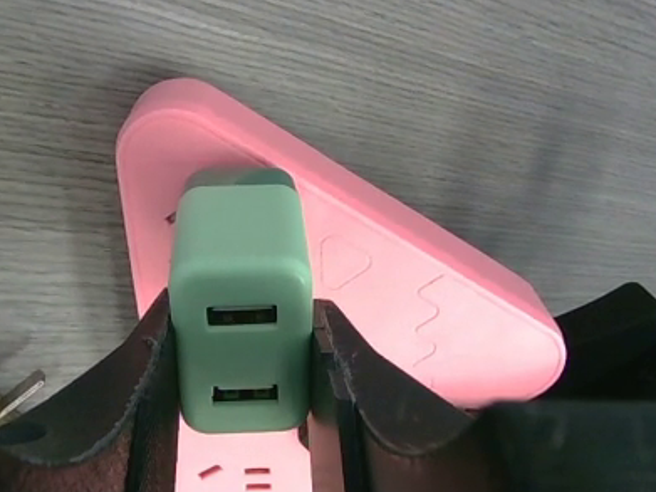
Q1. distance from camera to the green plug near (240, 301) (meters)? Digits only.
A1. 0.115

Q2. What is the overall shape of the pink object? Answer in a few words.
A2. A triangle with rounded corners

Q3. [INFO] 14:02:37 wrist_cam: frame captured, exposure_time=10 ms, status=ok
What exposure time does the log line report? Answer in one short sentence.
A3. The log line reports an exposure time of 10 ms.

Q4. I'd like to know the width of the green plug near (240, 301). Answer in meters. Digits only.
A4. 0.025

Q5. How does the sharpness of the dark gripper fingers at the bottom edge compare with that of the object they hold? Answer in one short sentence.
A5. The gripper fingers look blurrier than the object they hold.

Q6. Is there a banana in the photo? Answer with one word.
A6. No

